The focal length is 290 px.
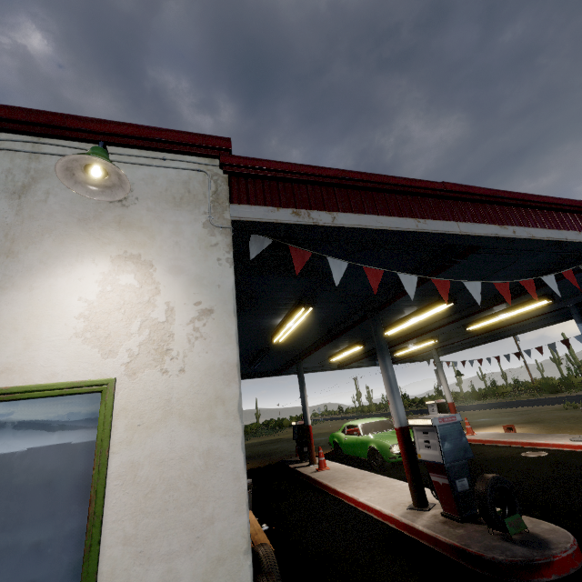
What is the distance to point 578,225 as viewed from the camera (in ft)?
15.7

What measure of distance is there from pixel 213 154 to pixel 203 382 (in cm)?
236

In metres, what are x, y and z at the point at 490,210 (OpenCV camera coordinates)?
(2.93, -1.18, 4.27)

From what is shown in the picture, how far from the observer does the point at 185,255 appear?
2.64 m

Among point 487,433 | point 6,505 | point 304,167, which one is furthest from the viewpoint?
point 487,433

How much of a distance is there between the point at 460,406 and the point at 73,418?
3923 cm

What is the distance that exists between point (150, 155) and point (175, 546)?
3.27 m

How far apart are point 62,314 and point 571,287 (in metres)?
11.2

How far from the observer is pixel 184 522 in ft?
6.19

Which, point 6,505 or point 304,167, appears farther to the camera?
point 304,167

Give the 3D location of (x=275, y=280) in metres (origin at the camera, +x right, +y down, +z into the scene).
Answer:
(-0.26, -0.18, 5.13)

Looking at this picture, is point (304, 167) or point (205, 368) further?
point (304, 167)

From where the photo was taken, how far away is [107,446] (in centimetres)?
192

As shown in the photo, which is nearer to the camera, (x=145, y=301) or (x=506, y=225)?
(x=145, y=301)

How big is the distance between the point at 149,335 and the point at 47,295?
799 mm

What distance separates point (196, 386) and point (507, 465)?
9886 mm

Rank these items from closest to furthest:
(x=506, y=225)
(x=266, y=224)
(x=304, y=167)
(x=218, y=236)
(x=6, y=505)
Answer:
1. (x=6, y=505)
2. (x=218, y=236)
3. (x=266, y=224)
4. (x=304, y=167)
5. (x=506, y=225)

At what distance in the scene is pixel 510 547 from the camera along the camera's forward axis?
371cm

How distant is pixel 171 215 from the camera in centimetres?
276

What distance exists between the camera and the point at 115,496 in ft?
6.05

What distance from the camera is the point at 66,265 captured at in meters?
2.32

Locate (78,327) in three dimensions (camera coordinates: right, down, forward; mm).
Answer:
(-1583, 275, 2170)

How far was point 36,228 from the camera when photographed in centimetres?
238
